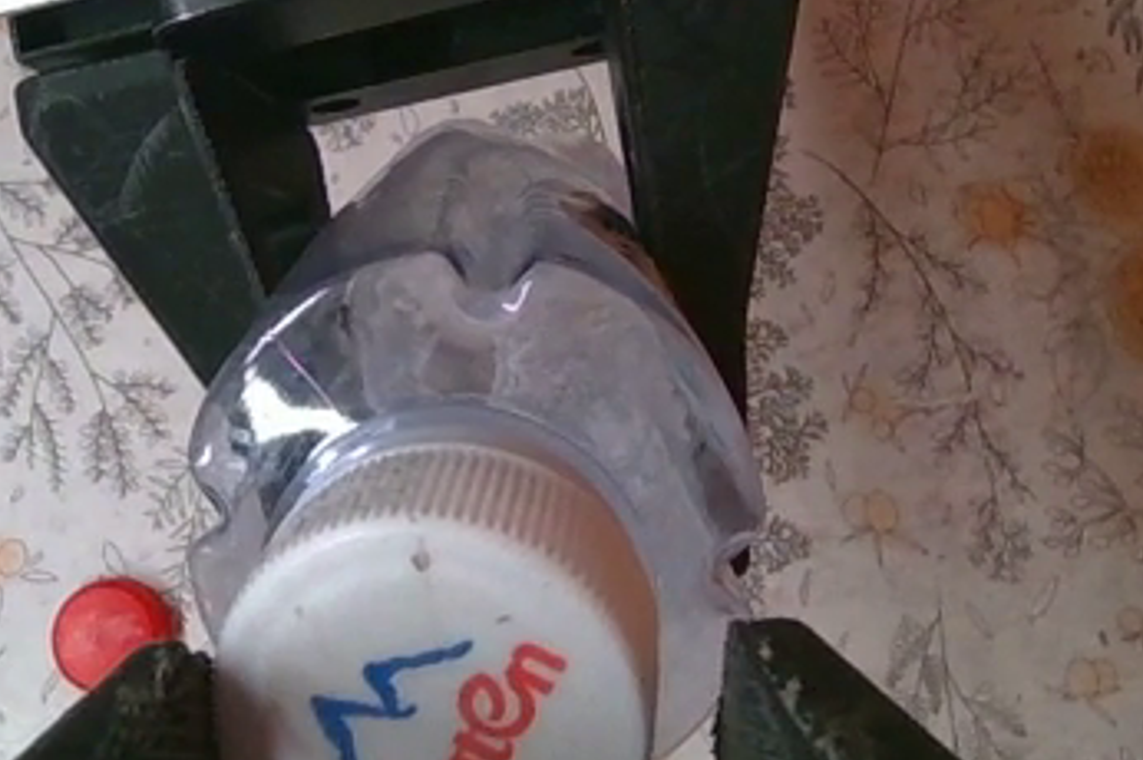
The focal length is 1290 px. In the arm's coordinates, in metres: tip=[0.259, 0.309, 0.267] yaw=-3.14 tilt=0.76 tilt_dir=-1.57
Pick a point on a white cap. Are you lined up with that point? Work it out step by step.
White cap: pixel (437, 639)
Where the gripper would land if it went straight down: (474, 687)
Error right in the image ≈ -0.003 m
Error up in the image ≈ 0.004 m
Image right, in the arm's axes = (cos(yaw), sin(yaw)) = (cos(-3.14), sin(-3.14)) = (-1.000, -0.002)
Image up, in the arm's axes = (-sin(yaw), cos(yaw)) = (0.002, -1.000)
Move = error right × image right + error up × image up = -0.003 × (-1.000, -0.002) + 0.004 × (0.002, -1.000) = (0.003, -0.004) m
Target = tip + move = (0.259, 0.309) + (0.003, -0.004) = (0.262, 0.305) m
Length of the move = √(0.003² + (-0.004)²) = 0.005 m
Lined up (within 0.02 m)? 0.005 < 0.02, so yes
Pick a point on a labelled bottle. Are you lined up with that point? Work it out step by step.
Labelled bottle: pixel (477, 467)
Where the gripper would land if it went straight down: (474, 687)
Error right in the image ≈ 0.000 m
Error up in the image ≈ 0.015 m
Image right, in the arm's axes = (cos(yaw), sin(yaw)) = (cos(-3.14), sin(-3.14)) = (-1.000, -0.002)
Image up, in the arm's axes = (-sin(yaw), cos(yaw)) = (0.002, -1.000)
Move = error right × image right + error up × image up = 0.000 × (-1.000, -0.002) + 0.015 × (0.002, -1.000) = (0.000, -0.015) m
Target = tip + move = (0.259, 0.309) + (0.000, -0.015) = (0.259, 0.294) m
Length of the move = √(0.000² + (-0.015)²) = 0.015 m
Lined up (within 0.02 m)? 0.015 < 0.02, so yes
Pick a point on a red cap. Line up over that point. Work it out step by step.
Red cap: pixel (107, 622)
Where the gripper would land if it went straight down: (474, 687)
Error right in the image ≈ -0.096 m
Error up in the image ≈ 0.008 m
Image right, in the arm's axes = (cos(yaw), sin(yaw)) = (cos(-3.14), sin(-3.14)) = (-1.000, -0.002)
Image up, in the arm's axes = (-sin(yaw), cos(yaw)) = (0.002, -1.000)
Move = error right × image right + error up × image up = -0.096 × (-1.000, -0.002) + 0.008 × (0.002, -1.000) = (0.096, -0.008) m
Target = tip + move = (0.259, 0.309) + (0.096, -0.008) = (0.355, 0.301) m
Length of the move = √(0.096² + (-0.008)²) = 0.096 m
Lined up already (within 0.02 m)? 0.096 ≥ 0.02, so no
